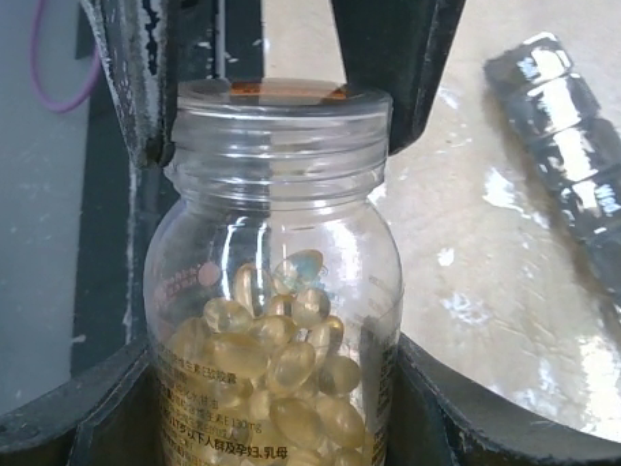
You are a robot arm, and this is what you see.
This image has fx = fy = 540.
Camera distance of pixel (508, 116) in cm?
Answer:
Approximately 29.9 centimetres
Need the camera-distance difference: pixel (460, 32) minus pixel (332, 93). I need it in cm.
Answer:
Approximately 25.5 centimetres
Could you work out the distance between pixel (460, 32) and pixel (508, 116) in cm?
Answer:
Approximately 7.8 centimetres
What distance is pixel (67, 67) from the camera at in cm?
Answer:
Approximately 44.6 centimetres
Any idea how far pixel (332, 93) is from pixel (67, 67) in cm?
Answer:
Approximately 42.9 centimetres
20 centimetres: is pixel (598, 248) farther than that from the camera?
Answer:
Yes
